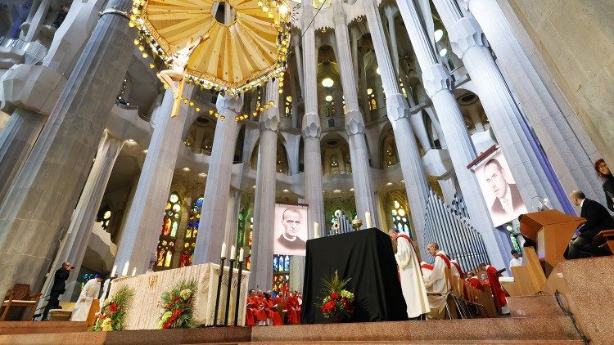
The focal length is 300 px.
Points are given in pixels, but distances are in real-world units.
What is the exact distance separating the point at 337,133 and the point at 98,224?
16348mm

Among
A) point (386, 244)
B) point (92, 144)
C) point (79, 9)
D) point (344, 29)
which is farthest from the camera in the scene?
point (344, 29)

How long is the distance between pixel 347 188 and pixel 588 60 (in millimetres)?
19693

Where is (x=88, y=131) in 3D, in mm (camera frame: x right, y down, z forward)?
(-4564, -865, 6176)

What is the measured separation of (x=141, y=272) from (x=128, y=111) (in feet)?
29.3

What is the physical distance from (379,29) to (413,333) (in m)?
19.6

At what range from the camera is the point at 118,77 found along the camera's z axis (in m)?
7.05

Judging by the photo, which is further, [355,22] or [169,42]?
[355,22]

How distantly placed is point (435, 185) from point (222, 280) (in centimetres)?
1925

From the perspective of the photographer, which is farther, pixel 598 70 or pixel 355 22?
pixel 355 22

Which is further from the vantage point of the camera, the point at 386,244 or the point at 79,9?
the point at 79,9

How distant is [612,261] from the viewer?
201cm

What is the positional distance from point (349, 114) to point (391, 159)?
709 centimetres

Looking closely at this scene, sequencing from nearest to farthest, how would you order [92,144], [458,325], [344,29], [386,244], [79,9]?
[458,325], [386,244], [92,144], [79,9], [344,29]

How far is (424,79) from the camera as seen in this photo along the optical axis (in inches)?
559

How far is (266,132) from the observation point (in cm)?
1719

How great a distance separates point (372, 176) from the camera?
21.2 m

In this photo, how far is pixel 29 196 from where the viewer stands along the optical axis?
5.26 metres

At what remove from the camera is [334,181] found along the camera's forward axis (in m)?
21.9

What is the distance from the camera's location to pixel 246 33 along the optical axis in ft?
22.4

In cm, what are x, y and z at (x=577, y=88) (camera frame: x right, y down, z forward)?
(197, -61, 214)

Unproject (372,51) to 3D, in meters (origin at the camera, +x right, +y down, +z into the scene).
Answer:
(5.54, -10.21, 24.80)

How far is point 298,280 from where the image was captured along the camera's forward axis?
19.0m
